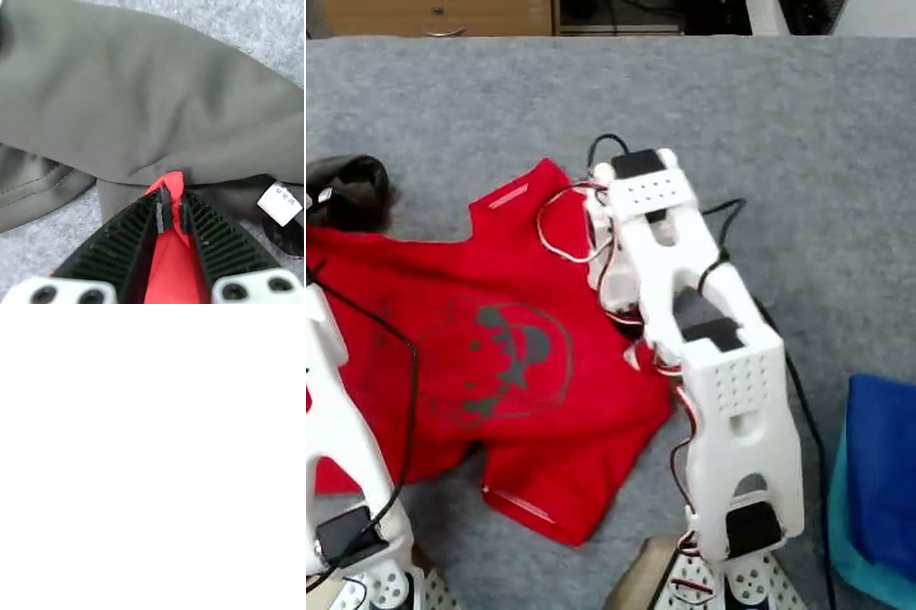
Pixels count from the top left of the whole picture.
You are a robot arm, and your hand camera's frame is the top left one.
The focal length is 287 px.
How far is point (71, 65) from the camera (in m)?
0.135
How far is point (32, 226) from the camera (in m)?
0.151
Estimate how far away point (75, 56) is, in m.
0.135
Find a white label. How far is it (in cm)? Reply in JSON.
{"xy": [279, 203], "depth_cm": 13.1}
